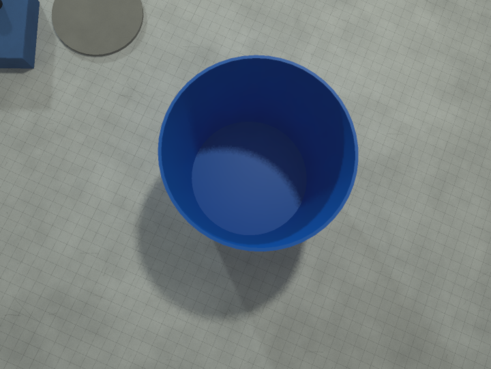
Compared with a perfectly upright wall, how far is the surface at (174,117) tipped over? 3°
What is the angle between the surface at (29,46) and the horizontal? 90°
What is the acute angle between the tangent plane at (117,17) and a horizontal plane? 0°
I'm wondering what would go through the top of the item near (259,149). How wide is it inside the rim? 14.5 centimetres
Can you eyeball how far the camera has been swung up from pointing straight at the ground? 9°
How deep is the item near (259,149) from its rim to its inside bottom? 11.8 centimetres
